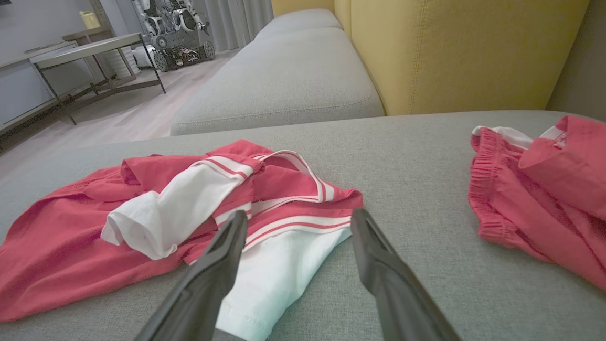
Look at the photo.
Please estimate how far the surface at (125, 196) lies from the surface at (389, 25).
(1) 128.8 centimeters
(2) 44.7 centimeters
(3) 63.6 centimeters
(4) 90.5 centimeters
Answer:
(3) 63.6 centimeters
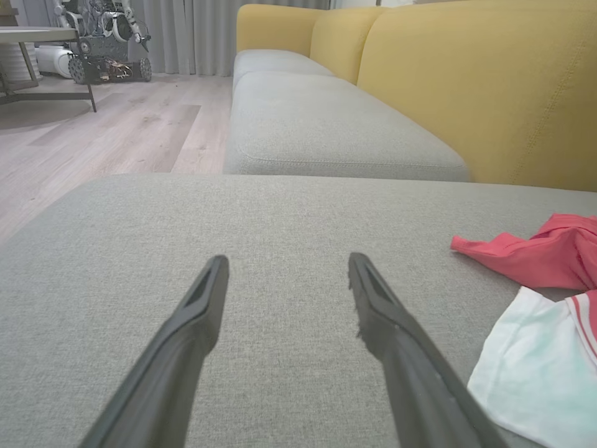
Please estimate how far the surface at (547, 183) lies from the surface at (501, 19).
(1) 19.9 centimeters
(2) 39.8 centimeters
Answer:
(2) 39.8 centimeters
